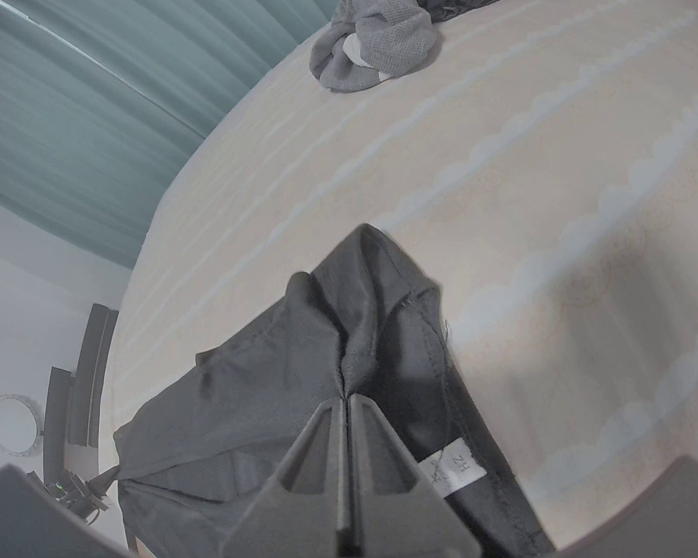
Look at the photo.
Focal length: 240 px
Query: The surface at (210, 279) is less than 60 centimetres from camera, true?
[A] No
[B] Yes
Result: [B] Yes
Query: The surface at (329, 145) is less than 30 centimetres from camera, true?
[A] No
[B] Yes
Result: [B] Yes
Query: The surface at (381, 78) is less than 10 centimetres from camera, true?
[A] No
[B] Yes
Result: [A] No
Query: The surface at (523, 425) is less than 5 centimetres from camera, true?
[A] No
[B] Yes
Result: [A] No
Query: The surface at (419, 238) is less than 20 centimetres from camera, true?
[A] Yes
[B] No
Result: [A] Yes
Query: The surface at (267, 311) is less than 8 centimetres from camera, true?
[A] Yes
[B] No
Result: [B] No
